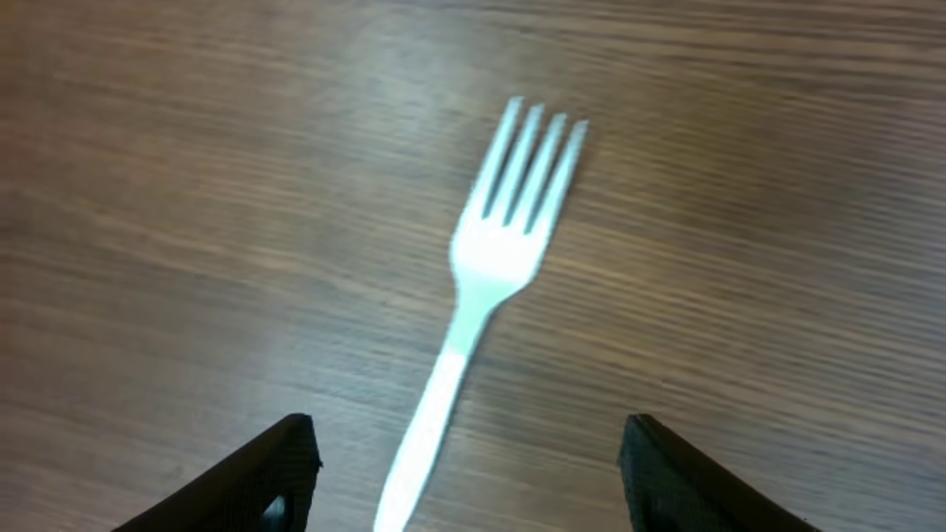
[request] Check whether the end effector's approach axis comes within 0.04 m of the white plastic fork at pixel 507,220. Answer in JSON.
[reply] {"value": true}
[request] Would a 0.03 m advance of the TCP along its approach vector fall short of the white plastic fork at pixel 507,220? Answer in JSON.
[reply] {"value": true}
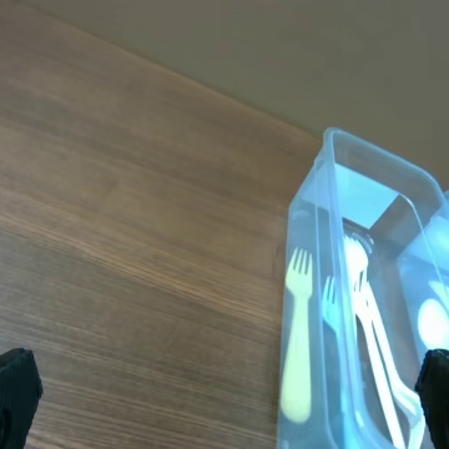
[request] Would a 0.71 m advance of the TCP along its approach vector fall short of the container at pixel 402,278? Answer in JSON.
[reply] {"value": false}
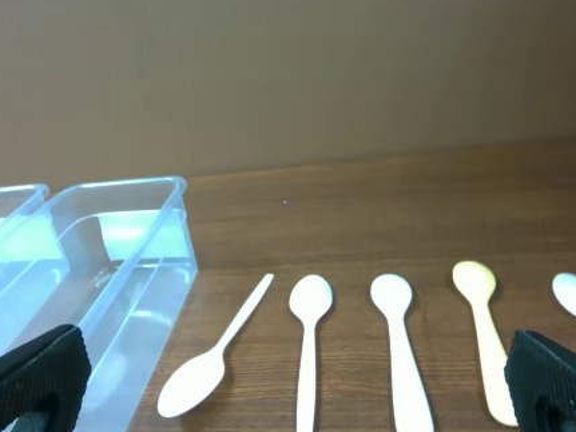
[request] Would a 0.18 m advance of the TCP along its approach vector fall short of the container at pixel 91,269? Answer in JSON.
[reply] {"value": true}
